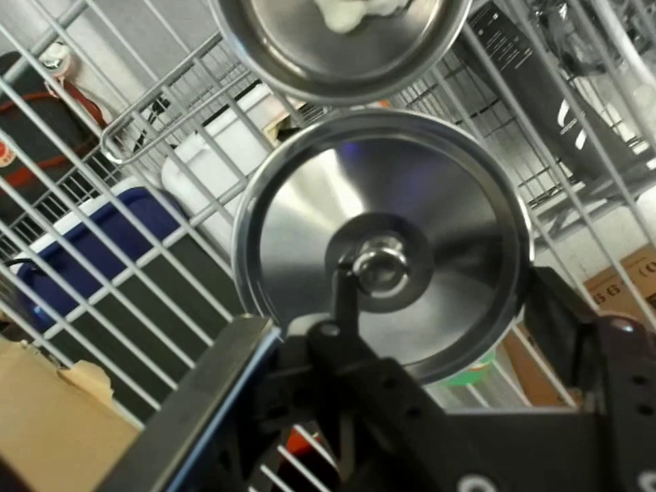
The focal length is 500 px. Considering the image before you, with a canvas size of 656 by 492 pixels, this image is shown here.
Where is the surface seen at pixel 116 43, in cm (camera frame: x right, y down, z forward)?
(-37.5, -36.1, 92.1)

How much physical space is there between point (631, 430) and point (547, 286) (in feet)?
0.250

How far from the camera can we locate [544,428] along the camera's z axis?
91 millimetres

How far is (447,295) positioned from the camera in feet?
0.579

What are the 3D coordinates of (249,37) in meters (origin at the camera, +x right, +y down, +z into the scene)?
(-0.030, -0.081, 0.197)

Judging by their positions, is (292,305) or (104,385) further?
(104,385)

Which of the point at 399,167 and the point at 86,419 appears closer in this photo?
the point at 399,167

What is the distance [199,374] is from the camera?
4.28 inches

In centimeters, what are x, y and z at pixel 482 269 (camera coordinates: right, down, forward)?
(5.4, 0.8, 17.2)

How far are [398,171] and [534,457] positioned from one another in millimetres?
103

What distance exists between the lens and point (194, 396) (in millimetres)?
102

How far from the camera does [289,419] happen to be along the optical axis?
11.7cm

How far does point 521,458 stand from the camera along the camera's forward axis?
0.084 meters

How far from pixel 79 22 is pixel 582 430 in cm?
104.8

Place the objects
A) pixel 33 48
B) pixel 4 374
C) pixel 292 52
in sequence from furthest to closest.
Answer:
1. pixel 4 374
2. pixel 33 48
3. pixel 292 52

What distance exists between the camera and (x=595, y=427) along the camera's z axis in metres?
0.091

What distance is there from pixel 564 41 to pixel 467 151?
64.6cm

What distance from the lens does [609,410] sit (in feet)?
0.284

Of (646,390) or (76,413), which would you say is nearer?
(646,390)

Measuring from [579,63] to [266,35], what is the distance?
25.18 inches

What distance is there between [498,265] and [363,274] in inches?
1.85

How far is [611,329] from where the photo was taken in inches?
4.72

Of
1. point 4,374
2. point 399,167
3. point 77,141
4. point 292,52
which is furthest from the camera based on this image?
point 77,141
